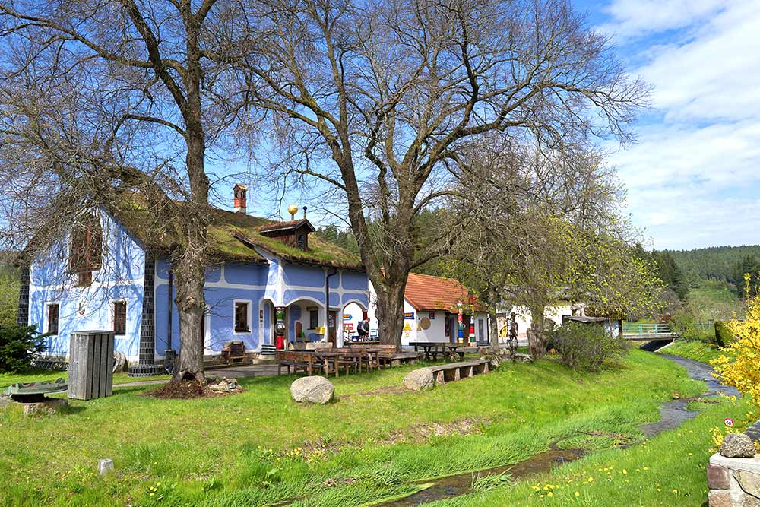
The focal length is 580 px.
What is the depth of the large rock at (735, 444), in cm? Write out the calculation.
Opposite edges: (719, 449), (756, 449)
Physical span ≈ 31.0 cm
Apparent span = 756 - 719 = 37 px
Distance from the camera = focal length · physical span / apparent span = 580 · 31.0 / 37 = 485.9 cm
